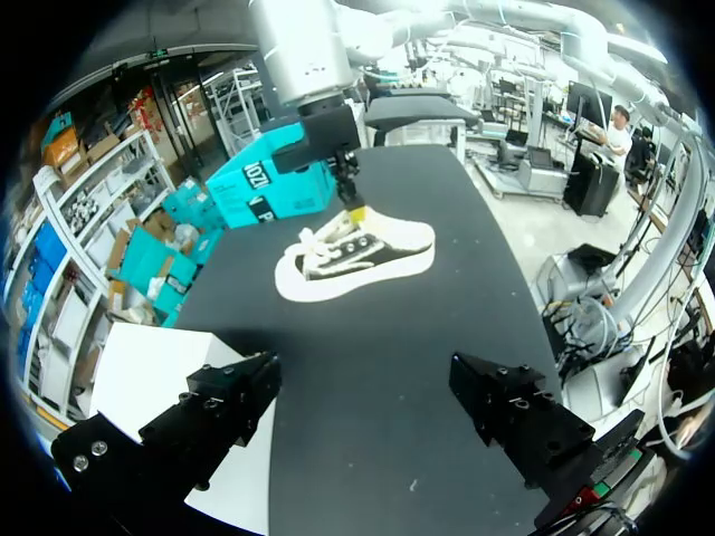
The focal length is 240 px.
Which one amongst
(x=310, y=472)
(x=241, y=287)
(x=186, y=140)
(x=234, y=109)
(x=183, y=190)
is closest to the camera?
(x=310, y=472)

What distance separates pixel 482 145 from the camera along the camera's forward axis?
2372mm

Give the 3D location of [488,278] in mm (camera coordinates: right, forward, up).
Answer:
(198, 342, -6)

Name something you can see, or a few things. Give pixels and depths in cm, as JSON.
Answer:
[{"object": "shoe", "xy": [358, 260], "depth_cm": 32.8}]

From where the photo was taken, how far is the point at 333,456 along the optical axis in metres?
0.21

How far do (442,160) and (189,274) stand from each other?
1.40 meters

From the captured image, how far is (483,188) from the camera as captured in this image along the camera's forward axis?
70.71 inches

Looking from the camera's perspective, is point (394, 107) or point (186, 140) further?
point (186, 140)

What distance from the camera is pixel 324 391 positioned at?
27.2 cm

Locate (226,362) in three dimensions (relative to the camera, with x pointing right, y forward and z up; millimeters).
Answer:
(-136, 191, -86)

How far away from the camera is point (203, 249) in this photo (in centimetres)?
150.8

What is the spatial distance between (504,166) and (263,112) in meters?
3.56

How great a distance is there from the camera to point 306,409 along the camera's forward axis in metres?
0.26

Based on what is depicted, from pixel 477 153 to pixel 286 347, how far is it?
272.1 cm

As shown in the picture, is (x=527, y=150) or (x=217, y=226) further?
(x=217, y=226)

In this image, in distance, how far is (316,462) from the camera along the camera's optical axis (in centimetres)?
21.0

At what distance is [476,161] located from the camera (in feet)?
6.54

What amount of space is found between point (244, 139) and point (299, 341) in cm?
408.1
